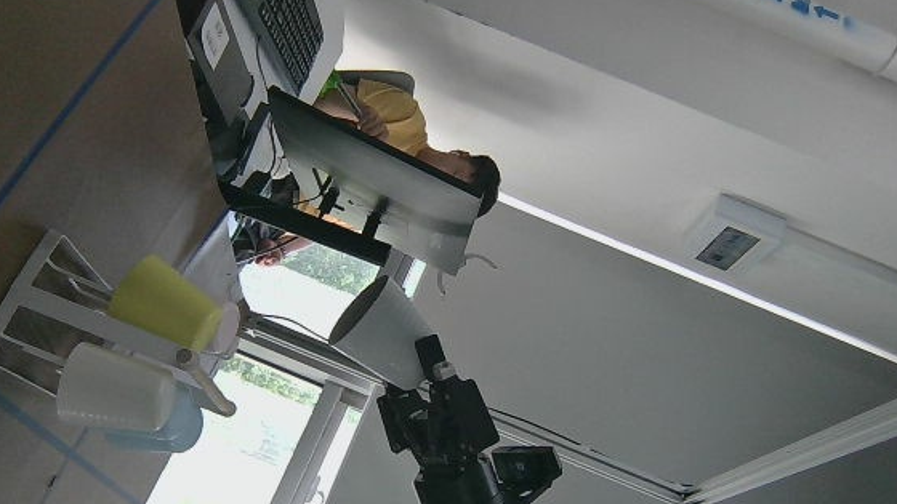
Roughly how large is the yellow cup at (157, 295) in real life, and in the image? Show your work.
Actual size ≈ 9.1 cm
Edge pixels: (122, 281), (218, 321)
Apparent size = √((218 − 122)² + (321 − 281)²) = 104 px
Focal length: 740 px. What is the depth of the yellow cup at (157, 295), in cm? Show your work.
Distance = focal length × actual size / apparent size = 740 × 9.1 / 104 = 64.8 cm
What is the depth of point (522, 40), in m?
2.228
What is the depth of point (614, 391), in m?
2.765
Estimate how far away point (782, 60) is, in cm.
227.9
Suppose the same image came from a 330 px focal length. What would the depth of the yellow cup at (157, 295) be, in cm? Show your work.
Distance = focal length × actual size / apparent size = 330 × 9.1 / 104 = 28.9 cm
